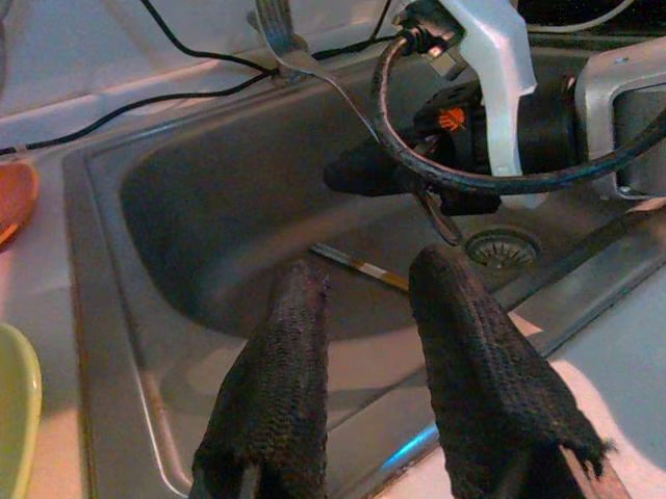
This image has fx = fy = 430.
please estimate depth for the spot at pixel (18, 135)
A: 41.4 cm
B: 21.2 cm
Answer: A
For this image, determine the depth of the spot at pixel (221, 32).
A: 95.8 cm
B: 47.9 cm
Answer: B
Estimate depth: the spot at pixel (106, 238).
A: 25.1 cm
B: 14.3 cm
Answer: A
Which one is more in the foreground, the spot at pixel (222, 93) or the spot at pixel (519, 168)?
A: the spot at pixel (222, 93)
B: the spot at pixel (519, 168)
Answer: B
